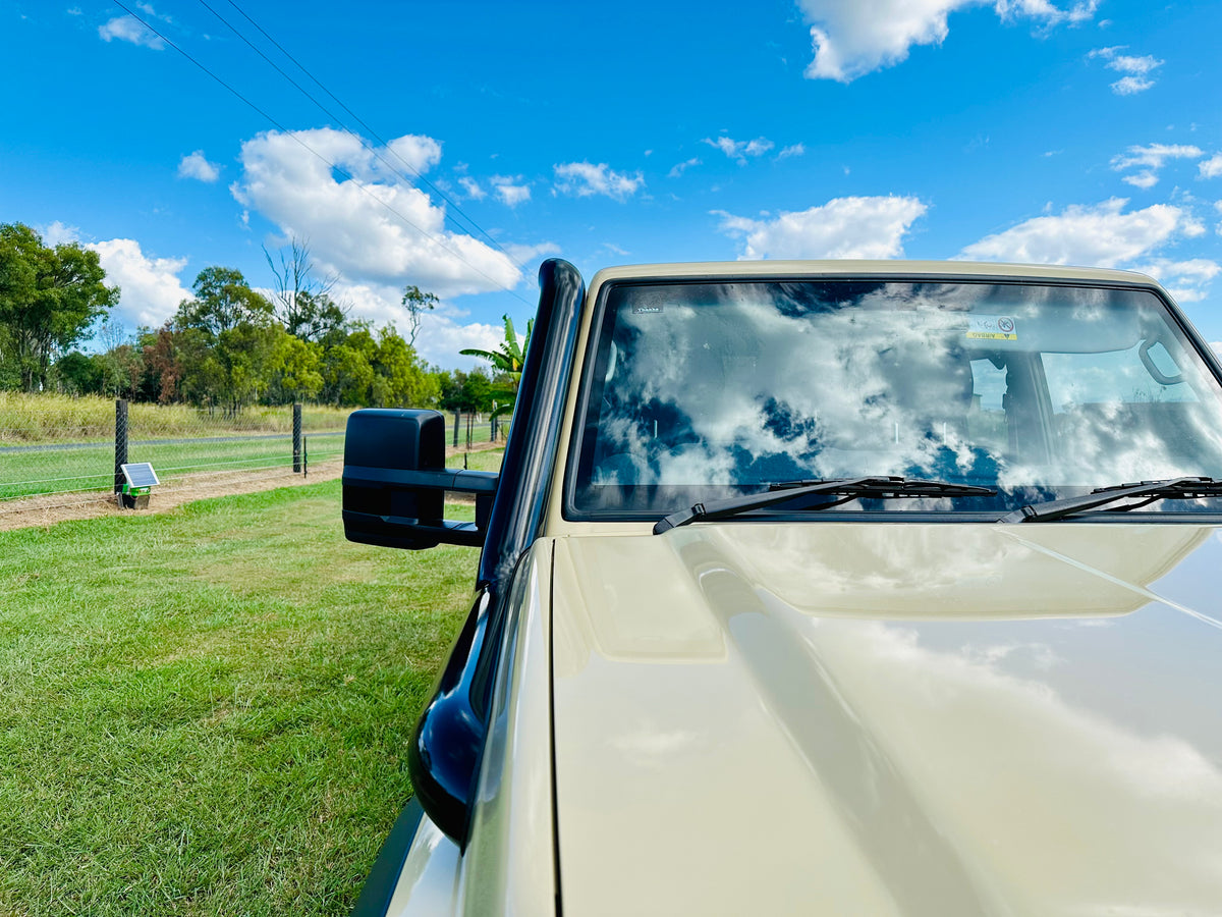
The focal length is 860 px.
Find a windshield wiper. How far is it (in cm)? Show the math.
Position in the image: (820, 488)
Endpoints: (659, 520), (994, 490)
Size in the image = sqrt((994 - 659)^2 + (520 - 490)^2) = 336 px
Physical size: about 65.2 cm
Distance from the camera = focal length * physical size / size in the image = 860 * 65.2 / 336 = 166.9 cm
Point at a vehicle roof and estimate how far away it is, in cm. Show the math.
Position in the image: (869, 270)
Endpoints: (600, 270), (1153, 280)
Size in the image = sqrt((1153 - 600)^2 + (280 - 270)^2) = 553 px
Physical size: about 130.2 cm
Distance from the camera = focal length * physical size / size in the image = 860 * 130.2 / 553 = 202.5 cm
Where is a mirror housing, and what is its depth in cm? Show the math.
Position in the image: (407, 482)
Endpoints: (347, 426), (477, 546)
Size in the image = sqrt((477 - 347)^2 + (546 - 426)^2) = 177 px
Physical size: about 36.8 cm
Distance from the camera = focal length * physical size / size in the image = 860 * 36.8 / 177 = 178.8 cm
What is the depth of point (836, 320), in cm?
194.8
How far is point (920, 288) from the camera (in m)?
1.991
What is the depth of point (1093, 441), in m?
1.865
